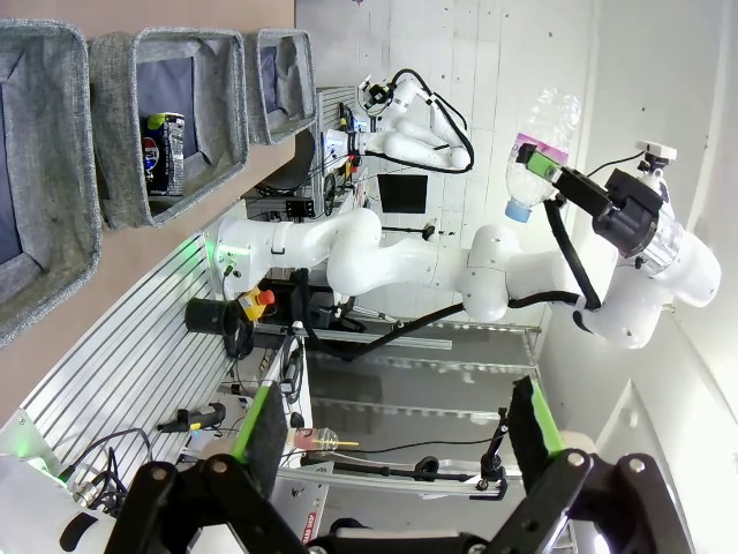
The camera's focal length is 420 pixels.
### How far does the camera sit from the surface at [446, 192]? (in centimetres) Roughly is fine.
360 centimetres

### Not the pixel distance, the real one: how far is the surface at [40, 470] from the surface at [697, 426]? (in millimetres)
2233 millimetres

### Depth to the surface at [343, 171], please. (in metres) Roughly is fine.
2.38 metres

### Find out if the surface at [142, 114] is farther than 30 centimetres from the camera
yes

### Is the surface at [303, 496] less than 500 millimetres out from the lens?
no

